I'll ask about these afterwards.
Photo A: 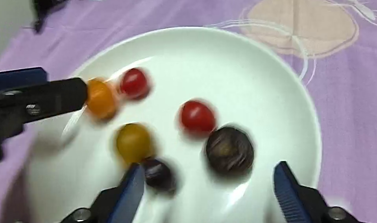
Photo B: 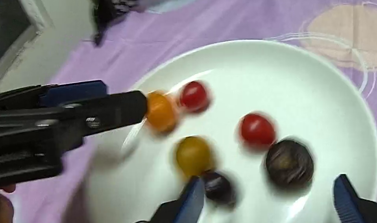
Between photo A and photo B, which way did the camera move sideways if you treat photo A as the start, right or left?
Left
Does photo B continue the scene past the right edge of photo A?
No
